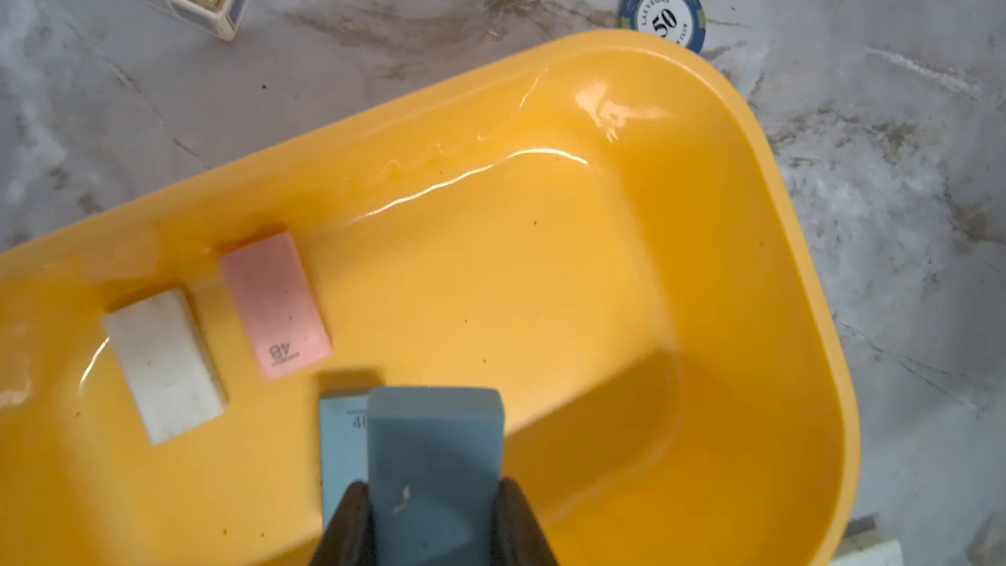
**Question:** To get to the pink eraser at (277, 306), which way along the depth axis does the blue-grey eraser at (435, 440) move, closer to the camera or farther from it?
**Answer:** farther

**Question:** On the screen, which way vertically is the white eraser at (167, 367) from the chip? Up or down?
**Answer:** down

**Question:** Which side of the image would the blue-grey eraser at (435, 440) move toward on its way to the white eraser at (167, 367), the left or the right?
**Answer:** left

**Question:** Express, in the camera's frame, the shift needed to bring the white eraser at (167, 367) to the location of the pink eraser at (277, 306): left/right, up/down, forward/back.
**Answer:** right: 1.4 inches; up: 0.7 inches; forward: 0.1 inches

